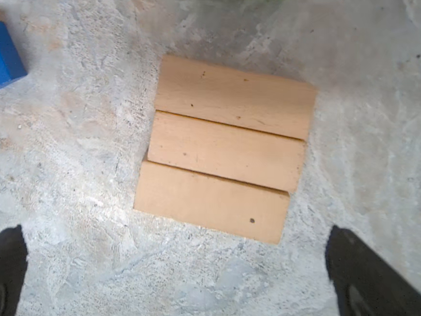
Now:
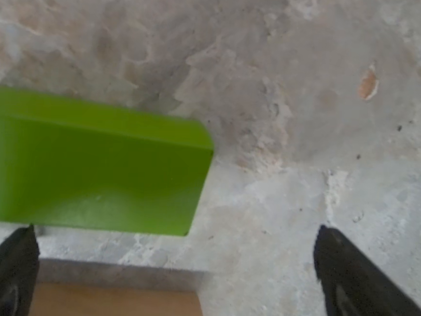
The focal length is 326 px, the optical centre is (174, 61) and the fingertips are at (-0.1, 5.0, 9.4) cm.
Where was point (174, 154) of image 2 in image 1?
out of view
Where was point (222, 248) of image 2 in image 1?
[322, 41]
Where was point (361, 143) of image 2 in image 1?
out of view
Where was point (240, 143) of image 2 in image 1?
out of view
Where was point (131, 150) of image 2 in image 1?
out of view
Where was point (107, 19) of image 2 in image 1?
out of view
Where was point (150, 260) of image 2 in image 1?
[269, 48]
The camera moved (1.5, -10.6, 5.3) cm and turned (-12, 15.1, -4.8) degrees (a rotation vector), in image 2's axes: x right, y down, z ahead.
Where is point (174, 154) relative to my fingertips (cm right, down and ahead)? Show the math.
In image 1: out of view, so can't triangulate
Estimated depth ≈ 8.8 cm
Right of the camera ≈ 0.0 cm
Down from the camera ≈ 2.3 cm
From the fingertips = (right, down, depth) - fingertips = (0.0, 2.3, 8.8) - (-0.1, 5.0, 9.4) = (0.1, -2.7, -0.6) cm
Between the fingers? no
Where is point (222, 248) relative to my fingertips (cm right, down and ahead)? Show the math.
In image 1: (322, 41)
Lens distortion: small
With the camera's turn undone = (322, 41) rotated by (12, -15.1, 4.8) degrees = (234, -17)
Parallax in y = -17 - 248 = -265 px
Pixels from centre = -17 - 61 = -78 px
Depth = (focal length * move down - pixels from centre * move ahead) / parallax = (326 * (-10.6) - (-78) * 5.3) / (-265) = (-3455.6 - (-413.4)) / (-265) = -3042.2 / (-265) = 11.5 cm
Right of the camera ≈ 1.7 cm
Down from the camera ≈ 6.1 cm
From the fingertips = (right, down, depth) - fingertips = (1.7, 6.1, 11.5) - (-0.1, 5.0, 9.4) = (1.8, 1.1, 2.1) cm
Between the fingers? no
